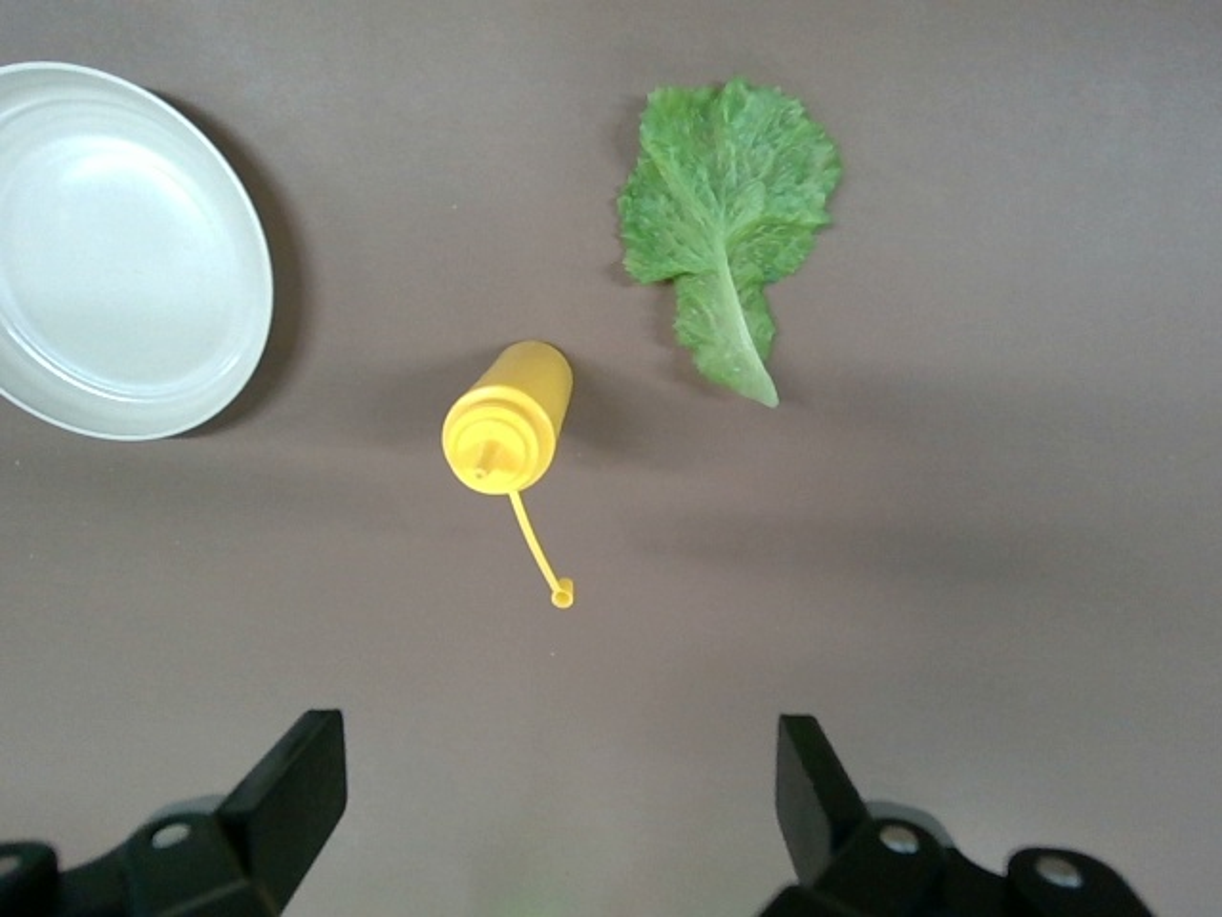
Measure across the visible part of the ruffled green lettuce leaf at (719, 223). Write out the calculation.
Physical size: about 14.0 cm
Edge pixels: (684, 346), (758, 87)
Apparent size = sqrt((758 - 684)^2 + (346 - 87)^2) = 269 px
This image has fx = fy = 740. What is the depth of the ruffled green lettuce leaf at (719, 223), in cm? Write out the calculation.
Distance from the camera = focal length * physical size / apparent size = 740 * 14.0 / 269 = 38.5 cm
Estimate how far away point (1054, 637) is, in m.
0.493
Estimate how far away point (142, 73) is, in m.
0.394
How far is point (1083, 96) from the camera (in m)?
0.390
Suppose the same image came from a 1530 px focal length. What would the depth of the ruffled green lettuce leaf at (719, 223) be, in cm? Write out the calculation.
Distance from the camera = focal length * physical size / apparent size = 1530 * 14.0 / 269 = 79.6 cm
